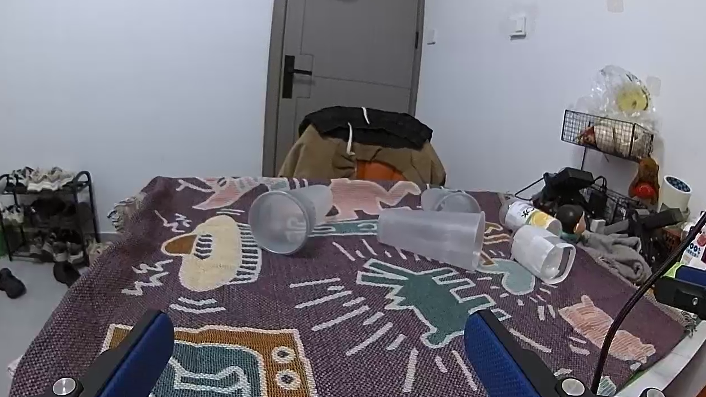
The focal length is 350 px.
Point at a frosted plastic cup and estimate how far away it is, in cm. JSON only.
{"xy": [284, 218], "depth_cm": 45.8}
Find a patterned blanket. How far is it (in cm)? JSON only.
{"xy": [318, 389], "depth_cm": 25.1}
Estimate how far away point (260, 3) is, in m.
1.610
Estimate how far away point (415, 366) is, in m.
0.283
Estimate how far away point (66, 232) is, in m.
1.590
